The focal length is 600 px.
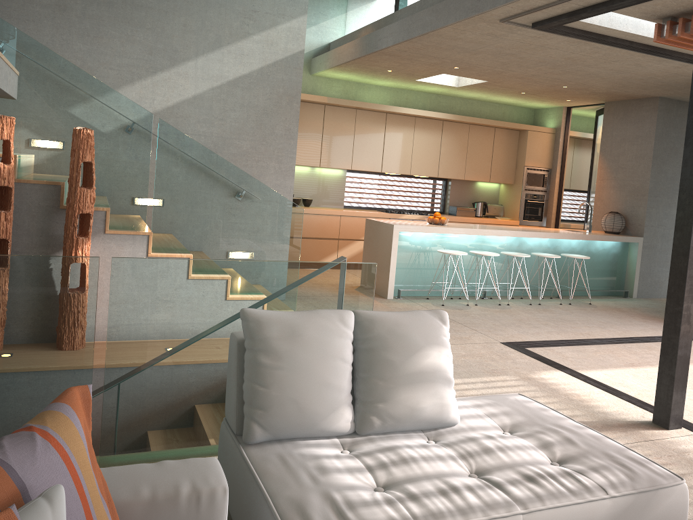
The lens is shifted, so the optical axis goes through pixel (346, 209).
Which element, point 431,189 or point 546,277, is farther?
point 431,189

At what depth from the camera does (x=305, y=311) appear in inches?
95.7

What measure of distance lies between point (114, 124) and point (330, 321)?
2.99 meters

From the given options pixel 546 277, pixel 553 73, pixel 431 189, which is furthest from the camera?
pixel 431 189

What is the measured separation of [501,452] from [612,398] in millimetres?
2397

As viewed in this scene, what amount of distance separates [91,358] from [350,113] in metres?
6.99

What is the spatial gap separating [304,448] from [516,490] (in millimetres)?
771

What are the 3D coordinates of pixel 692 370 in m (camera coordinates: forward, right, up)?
(5.29, 3.06, -1.42)

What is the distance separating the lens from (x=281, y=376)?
2272 mm

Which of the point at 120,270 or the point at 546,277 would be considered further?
the point at 546,277

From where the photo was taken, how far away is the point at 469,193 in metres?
10.7

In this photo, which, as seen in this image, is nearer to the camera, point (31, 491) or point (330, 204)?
point (31, 491)

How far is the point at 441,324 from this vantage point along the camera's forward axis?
265cm

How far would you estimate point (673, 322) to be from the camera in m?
3.80

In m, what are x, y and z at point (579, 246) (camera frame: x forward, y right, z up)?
(8.51, 3.32, -0.52)

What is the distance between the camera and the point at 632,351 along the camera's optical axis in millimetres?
5755

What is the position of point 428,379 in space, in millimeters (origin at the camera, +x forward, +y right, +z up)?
(2511, 345, -712)

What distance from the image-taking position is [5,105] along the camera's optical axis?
4316 millimetres

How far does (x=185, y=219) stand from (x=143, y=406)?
89.6 inches

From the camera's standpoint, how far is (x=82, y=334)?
2669 mm

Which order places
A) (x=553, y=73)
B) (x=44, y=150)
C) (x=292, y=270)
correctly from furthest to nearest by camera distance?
(x=553, y=73) → (x=44, y=150) → (x=292, y=270)

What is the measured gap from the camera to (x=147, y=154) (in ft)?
15.5

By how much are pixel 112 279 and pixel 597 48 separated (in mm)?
5381
